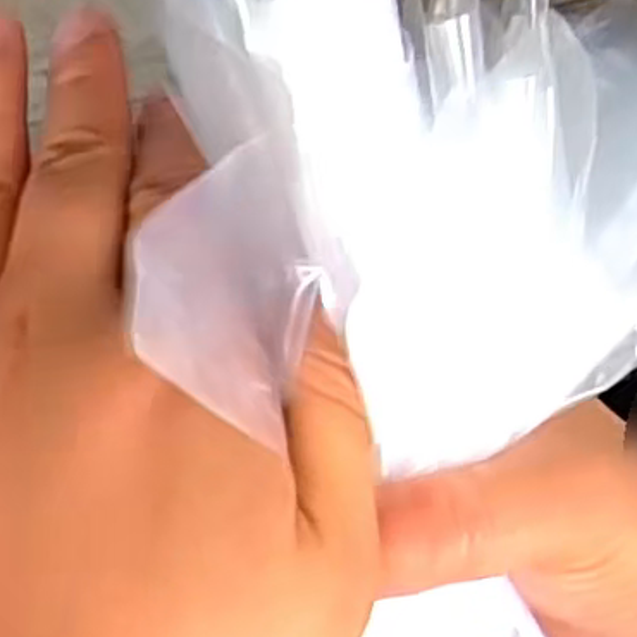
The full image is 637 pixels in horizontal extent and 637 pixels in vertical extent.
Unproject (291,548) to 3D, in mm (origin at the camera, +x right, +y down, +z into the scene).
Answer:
(-4, 32, 152)

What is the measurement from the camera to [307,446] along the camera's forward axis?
0.157 meters

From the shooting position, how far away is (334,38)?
0.533 feet

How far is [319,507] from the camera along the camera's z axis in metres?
0.156

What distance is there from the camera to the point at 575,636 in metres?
0.219

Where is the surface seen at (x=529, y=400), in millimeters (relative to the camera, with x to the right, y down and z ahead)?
(38, 15, 191)

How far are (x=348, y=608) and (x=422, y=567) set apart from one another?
22mm

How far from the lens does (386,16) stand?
161 mm

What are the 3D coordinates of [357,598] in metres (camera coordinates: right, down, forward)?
(0.006, 0.041, 0.160)

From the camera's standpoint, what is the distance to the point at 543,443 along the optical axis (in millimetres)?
192

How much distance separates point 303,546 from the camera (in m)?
0.152

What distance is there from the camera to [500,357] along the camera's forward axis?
189 millimetres

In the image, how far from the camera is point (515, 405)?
19.1 cm
